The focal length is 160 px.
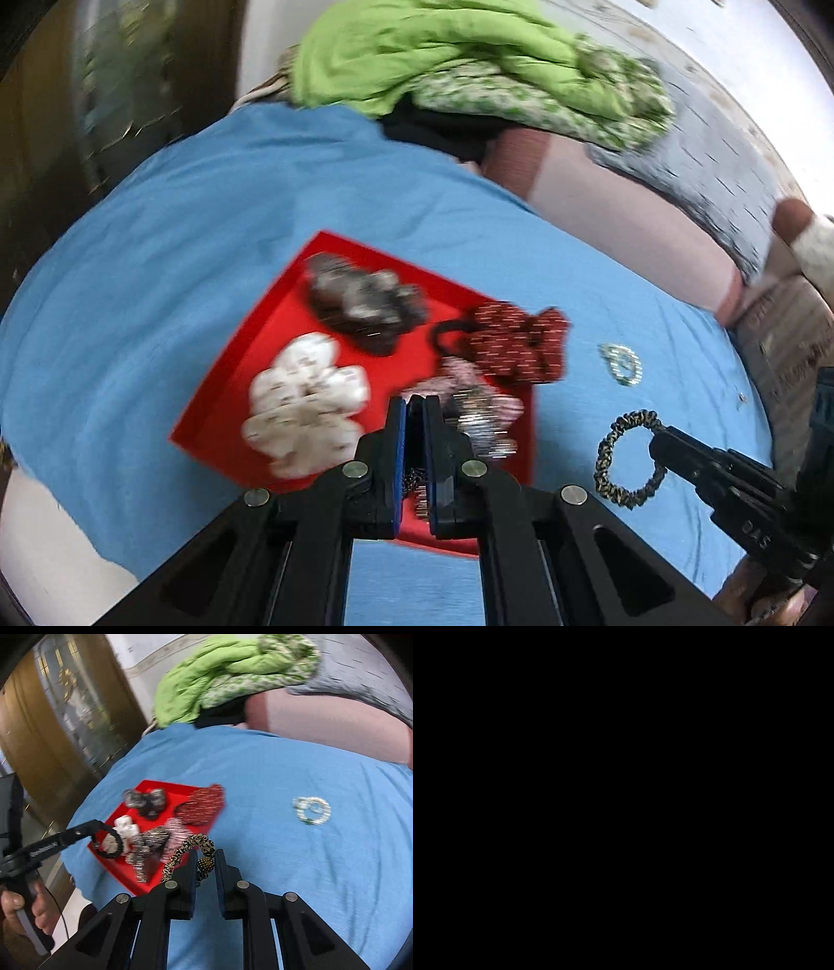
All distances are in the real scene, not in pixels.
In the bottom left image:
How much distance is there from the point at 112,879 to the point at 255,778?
0.380 m

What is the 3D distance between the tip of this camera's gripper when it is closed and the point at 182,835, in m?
0.125

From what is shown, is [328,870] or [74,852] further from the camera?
[74,852]

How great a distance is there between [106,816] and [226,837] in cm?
35.4

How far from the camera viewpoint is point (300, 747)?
38.6 centimetres

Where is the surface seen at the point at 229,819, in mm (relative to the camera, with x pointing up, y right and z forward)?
(-14, 48, 289)

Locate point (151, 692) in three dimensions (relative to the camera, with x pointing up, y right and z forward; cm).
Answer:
(90.7, -39.7, 90.9)

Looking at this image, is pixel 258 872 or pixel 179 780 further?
pixel 179 780

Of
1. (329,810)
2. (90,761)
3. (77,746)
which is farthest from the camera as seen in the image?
(90,761)

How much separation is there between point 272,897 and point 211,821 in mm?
228

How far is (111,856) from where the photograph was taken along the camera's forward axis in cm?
22.3

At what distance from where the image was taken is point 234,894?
72 millimetres

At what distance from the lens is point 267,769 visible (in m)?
0.355

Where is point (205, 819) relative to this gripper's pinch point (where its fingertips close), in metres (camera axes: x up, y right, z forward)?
(0.025, 0.002, 0.111)

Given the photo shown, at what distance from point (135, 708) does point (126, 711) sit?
0.262ft

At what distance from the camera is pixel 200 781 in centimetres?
38.6

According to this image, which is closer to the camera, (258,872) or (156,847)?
(258,872)

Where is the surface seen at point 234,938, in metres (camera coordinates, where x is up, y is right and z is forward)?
(-0.162, 0.039, 0.153)

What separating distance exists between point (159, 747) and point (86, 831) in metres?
0.516

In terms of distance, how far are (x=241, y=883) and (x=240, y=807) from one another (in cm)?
23.4

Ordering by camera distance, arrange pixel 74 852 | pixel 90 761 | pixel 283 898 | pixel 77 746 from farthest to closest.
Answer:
pixel 90 761, pixel 77 746, pixel 74 852, pixel 283 898

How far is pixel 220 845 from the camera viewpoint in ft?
0.851

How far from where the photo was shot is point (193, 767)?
0.434 m

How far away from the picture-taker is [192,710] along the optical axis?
620 millimetres

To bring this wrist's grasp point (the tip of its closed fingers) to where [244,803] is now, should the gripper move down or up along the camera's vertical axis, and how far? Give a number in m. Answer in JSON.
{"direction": "up", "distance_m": 0.052}

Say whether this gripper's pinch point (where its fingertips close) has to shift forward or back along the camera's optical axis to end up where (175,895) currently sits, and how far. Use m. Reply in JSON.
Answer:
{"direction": "back", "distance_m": 0.058}

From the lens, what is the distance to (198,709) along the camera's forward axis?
618 millimetres
